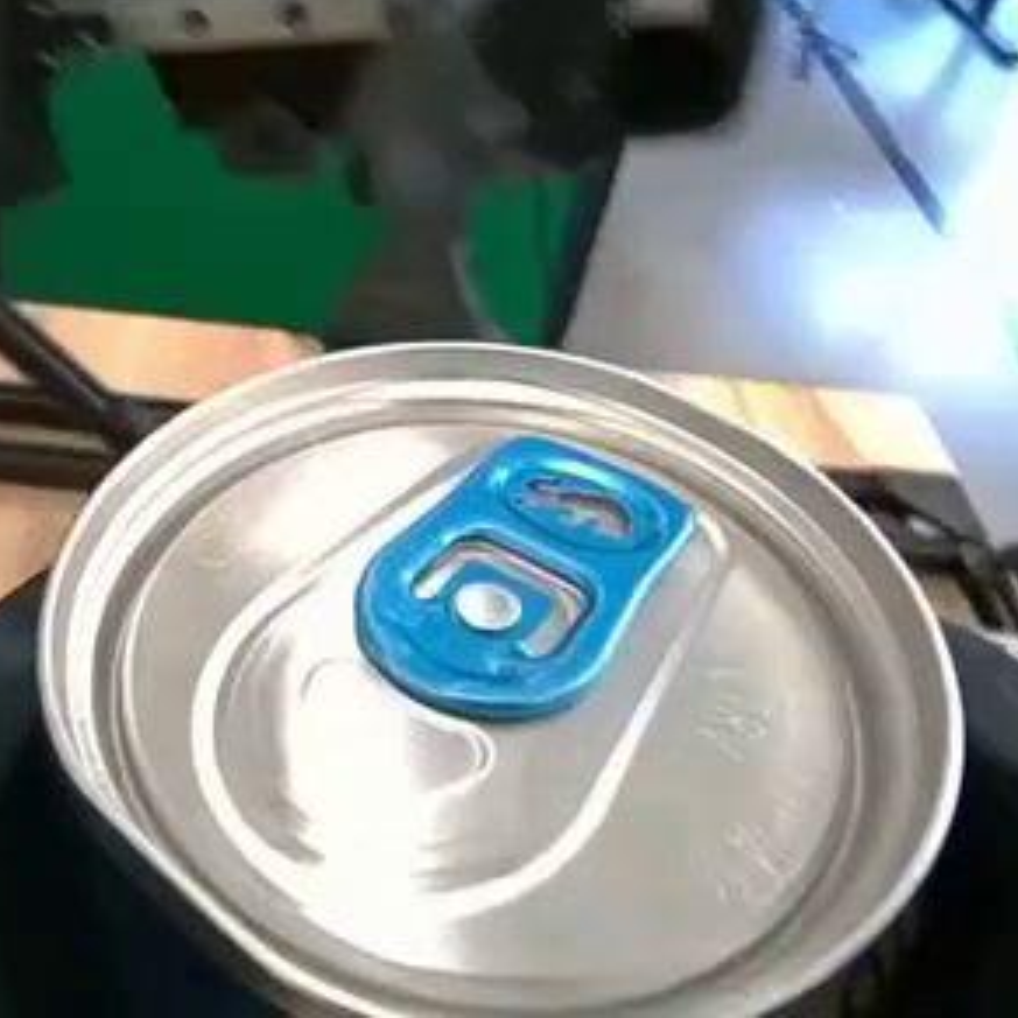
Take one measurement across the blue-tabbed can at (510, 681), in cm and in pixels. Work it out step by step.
True size ≈ 5.6 cm
Opposite edges: (43, 677), (952, 685)
Apparent size = sqrt((952 - 43)^2 + (685 - 677)^2) = 909 px
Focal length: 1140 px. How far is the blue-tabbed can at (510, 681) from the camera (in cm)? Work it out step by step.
Distance = focal length * true size / apparent size = 1140 * 5.6 / 909 = 7.0 cm
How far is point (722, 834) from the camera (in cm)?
6.2
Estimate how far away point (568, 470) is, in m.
0.080
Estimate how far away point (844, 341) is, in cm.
243.4
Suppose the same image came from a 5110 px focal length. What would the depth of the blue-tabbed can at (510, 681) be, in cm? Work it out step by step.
Distance = focal length * true size / apparent size = 5110 * 5.6 / 909 = 31.5 cm
